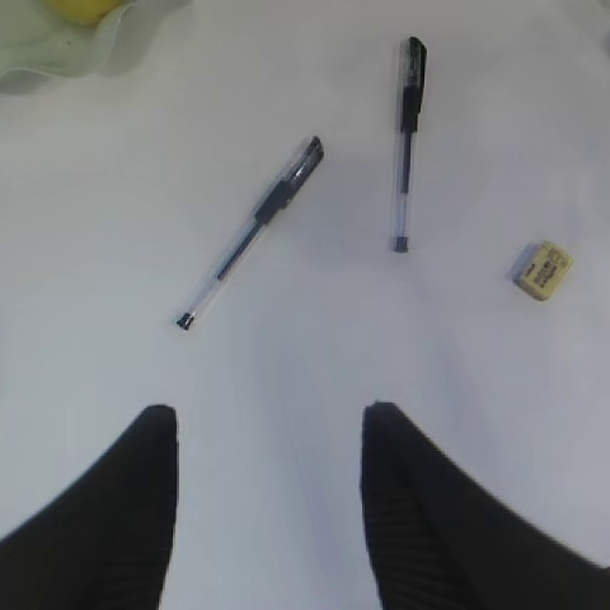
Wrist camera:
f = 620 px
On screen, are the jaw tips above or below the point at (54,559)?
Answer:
Above
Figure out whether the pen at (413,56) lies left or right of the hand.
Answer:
right
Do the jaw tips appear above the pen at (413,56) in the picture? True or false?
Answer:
False
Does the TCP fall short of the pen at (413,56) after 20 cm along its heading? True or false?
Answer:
True
